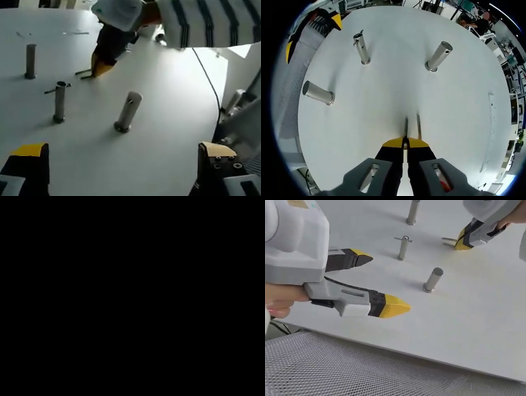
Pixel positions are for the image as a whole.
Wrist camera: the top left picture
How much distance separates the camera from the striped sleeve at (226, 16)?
Roughly 20.5 centimeters from the viewpoint.
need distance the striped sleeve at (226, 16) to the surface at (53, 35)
Looks like 51.3 centimeters.
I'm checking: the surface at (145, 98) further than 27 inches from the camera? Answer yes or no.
No
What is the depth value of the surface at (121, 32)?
Approximately 25.7 centimeters.
